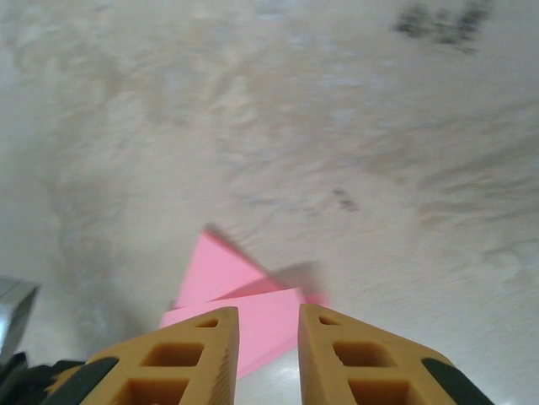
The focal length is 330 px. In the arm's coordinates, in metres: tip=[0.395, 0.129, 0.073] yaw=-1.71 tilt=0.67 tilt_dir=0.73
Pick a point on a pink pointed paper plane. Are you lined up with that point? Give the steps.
Pink pointed paper plane: pixel (221, 278)
Spot straight below the gripper: (343, 270)
Error right in the picture ≈ -0.070 m
Error up in the picture ≈ -0.014 m
Picture right, in the arm's axes = (cos(yaw), sin(yaw)) = (cos(-1.71), sin(-1.71)) = (-0.139, -0.990)
Picture up, in the arm's axes = (-sin(yaw), cos(yaw)) = (0.990, -0.139)
Move = error right × picture right + error up × picture up = -0.070 × (-0.139, -0.990) + (-0.014) × (0.990, -0.139) = (-0.004, 0.071) m
New position = tip + move = (0.395, 0.129) + (-0.004, 0.071) = (0.391, 0.200) m
Distance to move = √((-0.004)² + 0.071²) = 0.071 m
Lined up (within 0.02 m)? 0.071 ≥ 0.02, so no
